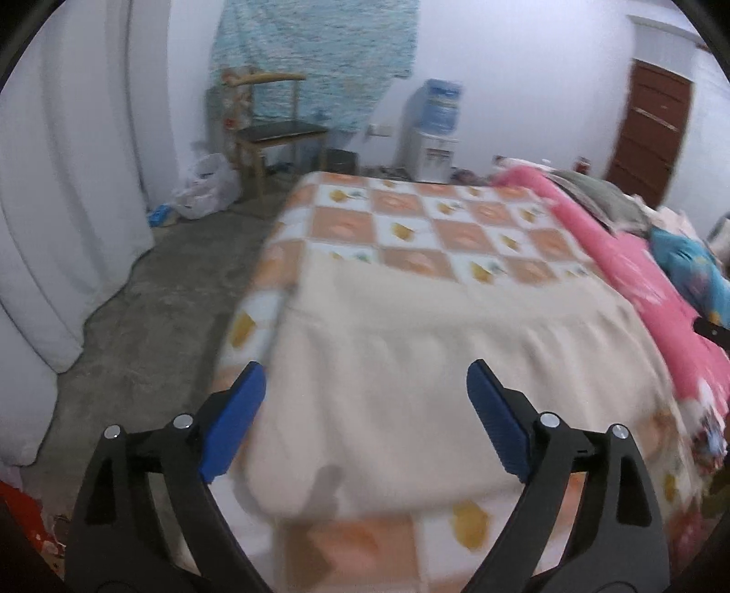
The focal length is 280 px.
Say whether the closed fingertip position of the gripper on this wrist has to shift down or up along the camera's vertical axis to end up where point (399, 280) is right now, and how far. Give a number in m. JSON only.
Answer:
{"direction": "up", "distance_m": 0.045}

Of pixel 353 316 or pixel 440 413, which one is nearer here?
pixel 440 413

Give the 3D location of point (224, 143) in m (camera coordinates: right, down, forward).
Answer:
(-1.013, -1.037, 1.608)

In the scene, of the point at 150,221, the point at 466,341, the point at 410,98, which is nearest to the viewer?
the point at 466,341

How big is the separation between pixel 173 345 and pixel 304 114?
172.2 centimetres

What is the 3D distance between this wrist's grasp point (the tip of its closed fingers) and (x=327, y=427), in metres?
0.104

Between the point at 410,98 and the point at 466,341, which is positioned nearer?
the point at 466,341

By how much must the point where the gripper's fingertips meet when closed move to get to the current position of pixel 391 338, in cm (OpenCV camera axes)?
(2.3, 1.1, 13.2)

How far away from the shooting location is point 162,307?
913 mm

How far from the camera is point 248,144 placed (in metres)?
1.157

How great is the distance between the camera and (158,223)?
4.260 ft

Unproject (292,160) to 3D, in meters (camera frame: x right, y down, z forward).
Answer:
(-0.554, -0.951, 1.859)

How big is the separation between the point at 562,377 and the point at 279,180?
1.952 metres

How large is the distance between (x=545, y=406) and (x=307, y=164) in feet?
6.353

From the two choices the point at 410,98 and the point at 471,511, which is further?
the point at 410,98

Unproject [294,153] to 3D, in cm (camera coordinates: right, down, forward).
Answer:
(-48.1, -90.8, 166.1)

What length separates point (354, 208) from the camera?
0.510m

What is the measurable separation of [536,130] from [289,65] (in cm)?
211.3

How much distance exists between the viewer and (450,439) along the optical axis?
0.198 metres

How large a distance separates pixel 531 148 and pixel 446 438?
106.13 inches

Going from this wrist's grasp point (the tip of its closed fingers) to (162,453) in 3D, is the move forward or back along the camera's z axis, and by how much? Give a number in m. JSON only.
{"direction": "back", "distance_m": 0.081}

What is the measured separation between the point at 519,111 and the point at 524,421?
2620 mm

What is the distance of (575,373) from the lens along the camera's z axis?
0.229 m

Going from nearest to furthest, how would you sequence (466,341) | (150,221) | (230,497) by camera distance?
(230,497) → (466,341) → (150,221)

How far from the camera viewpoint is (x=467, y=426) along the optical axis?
20.6cm

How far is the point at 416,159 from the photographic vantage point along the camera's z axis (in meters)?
1.943

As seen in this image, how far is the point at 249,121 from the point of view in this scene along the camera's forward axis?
156.5cm
